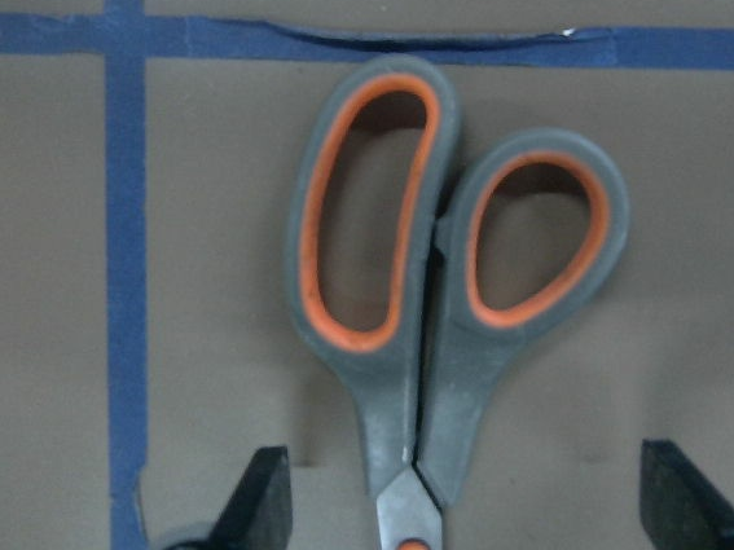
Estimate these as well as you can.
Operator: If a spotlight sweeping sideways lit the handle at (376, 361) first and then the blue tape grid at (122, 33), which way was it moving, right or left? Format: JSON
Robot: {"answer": "left"}
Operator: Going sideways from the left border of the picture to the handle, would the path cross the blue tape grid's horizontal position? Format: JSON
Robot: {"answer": "yes"}
